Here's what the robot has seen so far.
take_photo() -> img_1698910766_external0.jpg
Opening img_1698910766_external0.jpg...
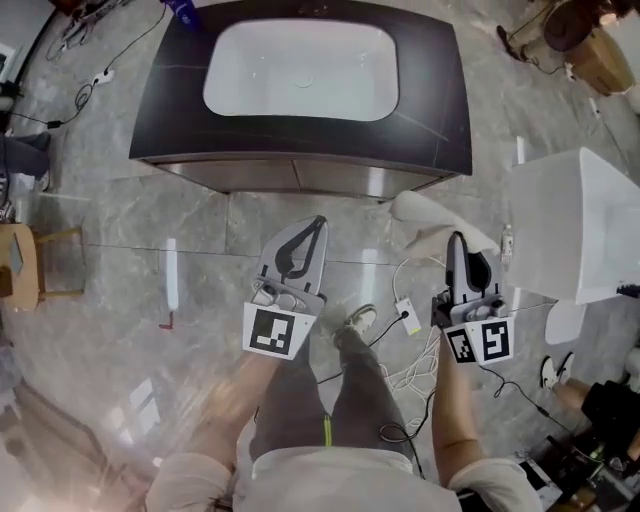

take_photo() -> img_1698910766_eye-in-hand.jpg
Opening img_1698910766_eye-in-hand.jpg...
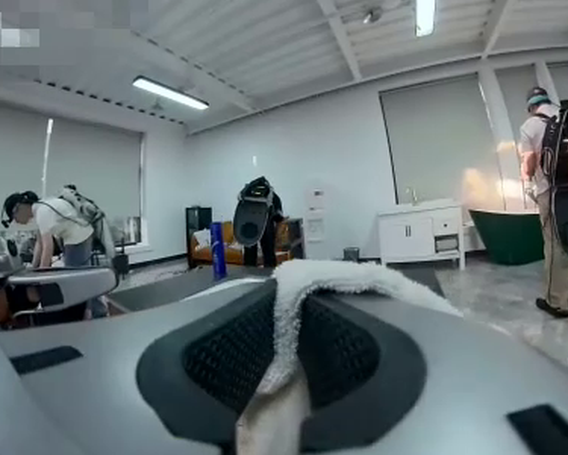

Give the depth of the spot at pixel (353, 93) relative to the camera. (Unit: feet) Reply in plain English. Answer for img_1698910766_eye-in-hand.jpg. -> The camera is 10.5ft from the spot at pixel (353, 93).
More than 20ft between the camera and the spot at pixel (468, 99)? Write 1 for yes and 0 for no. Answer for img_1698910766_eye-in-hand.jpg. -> 0
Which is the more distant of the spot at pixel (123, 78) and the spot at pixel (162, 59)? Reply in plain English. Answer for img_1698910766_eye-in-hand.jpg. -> The spot at pixel (123, 78), by depth.
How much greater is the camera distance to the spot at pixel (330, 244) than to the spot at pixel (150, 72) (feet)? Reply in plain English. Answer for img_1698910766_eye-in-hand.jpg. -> Around 4.3ft deeper.
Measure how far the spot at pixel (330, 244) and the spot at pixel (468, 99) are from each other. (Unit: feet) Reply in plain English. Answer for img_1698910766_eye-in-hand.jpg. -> Just about 10.3ft.
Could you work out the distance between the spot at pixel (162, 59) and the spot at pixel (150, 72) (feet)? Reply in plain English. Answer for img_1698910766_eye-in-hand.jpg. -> ~2.0ft
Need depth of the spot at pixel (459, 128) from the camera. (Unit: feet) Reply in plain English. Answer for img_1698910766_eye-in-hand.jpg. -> It's 8.7ft away.
